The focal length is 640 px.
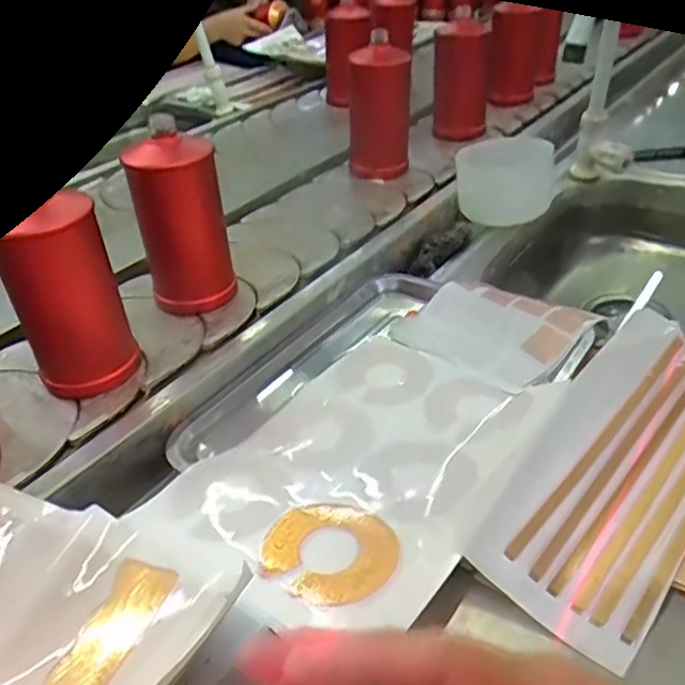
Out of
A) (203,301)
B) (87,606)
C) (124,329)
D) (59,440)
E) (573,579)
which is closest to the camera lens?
(87,606)

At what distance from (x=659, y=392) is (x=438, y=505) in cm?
22.2

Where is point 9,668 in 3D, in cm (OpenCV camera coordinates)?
(-18.1, 17.7, 34.8)

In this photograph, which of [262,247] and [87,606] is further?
[262,247]

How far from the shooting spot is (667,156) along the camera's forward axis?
102.9 centimetres

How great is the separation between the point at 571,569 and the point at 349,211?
0.541 metres

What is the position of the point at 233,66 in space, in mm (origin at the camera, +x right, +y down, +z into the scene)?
(-269, -682, 1588)

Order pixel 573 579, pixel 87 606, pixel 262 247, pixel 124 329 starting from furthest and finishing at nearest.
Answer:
1. pixel 262 247
2. pixel 124 329
3. pixel 573 579
4. pixel 87 606

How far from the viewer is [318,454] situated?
522 mm

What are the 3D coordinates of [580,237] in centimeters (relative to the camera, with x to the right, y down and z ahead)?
(34.7, -15.4, 93.4)

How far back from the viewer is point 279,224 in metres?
0.830

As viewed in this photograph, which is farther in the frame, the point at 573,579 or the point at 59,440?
the point at 59,440

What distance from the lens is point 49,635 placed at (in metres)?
0.359

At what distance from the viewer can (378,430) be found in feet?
1.776

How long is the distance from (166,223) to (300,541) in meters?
0.356

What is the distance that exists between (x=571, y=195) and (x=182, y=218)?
551 millimetres

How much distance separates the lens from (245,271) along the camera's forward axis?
0.729 meters

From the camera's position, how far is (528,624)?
395 mm

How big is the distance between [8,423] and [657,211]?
2.971 feet

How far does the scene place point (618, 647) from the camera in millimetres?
374

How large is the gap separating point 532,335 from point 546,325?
1.7 centimetres

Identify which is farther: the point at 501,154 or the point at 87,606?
the point at 501,154

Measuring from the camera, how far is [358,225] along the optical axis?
79.4 cm
